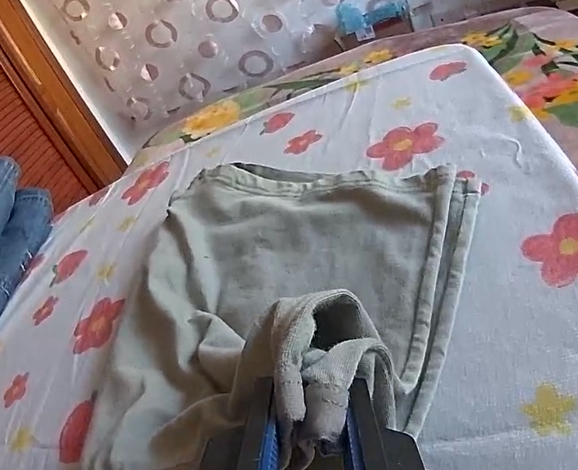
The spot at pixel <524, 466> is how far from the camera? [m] 0.155 meters
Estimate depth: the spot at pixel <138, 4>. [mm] 2143 millimeters
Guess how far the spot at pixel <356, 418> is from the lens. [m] 0.103 meters
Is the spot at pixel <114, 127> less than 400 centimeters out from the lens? yes
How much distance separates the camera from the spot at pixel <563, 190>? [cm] 26.0 centimeters
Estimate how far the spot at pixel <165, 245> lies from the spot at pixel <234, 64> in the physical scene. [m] 2.165 meters
